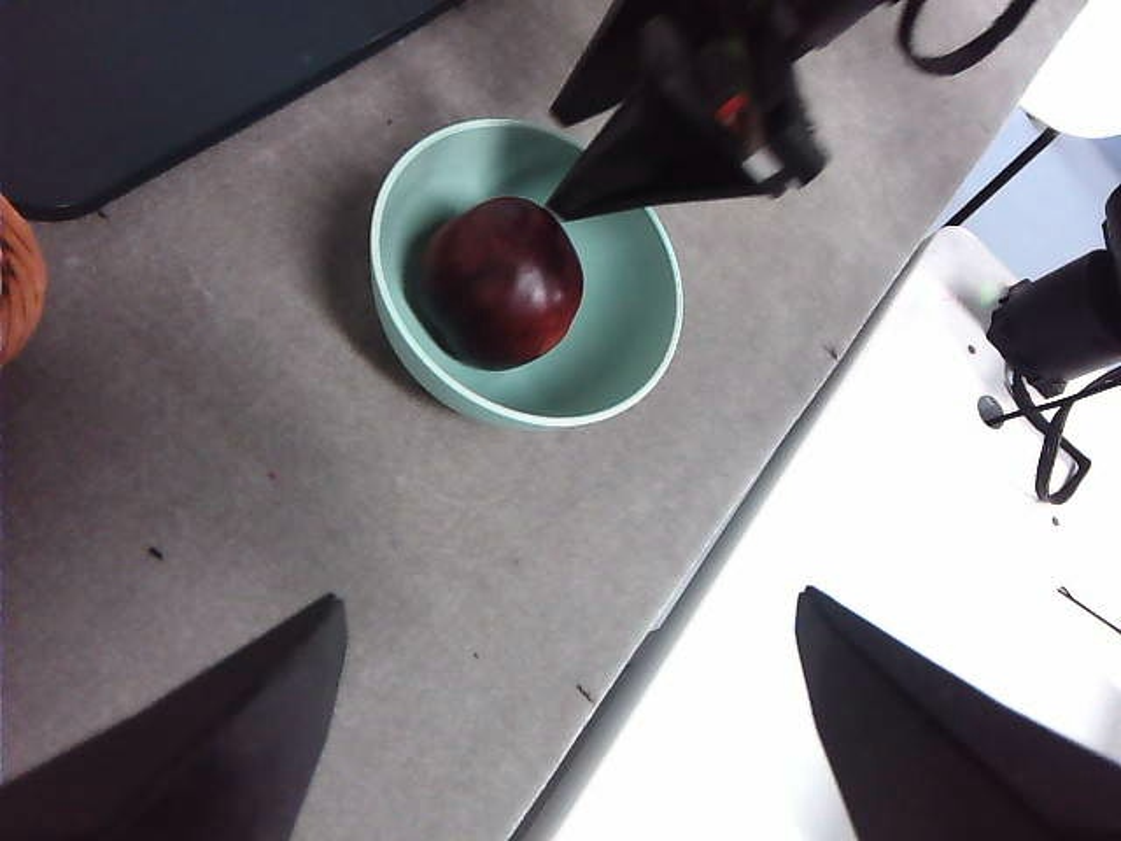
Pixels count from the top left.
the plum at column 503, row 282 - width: 0.059 m
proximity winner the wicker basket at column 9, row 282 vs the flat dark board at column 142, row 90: The wicker basket
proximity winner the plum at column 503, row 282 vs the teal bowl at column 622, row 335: The plum
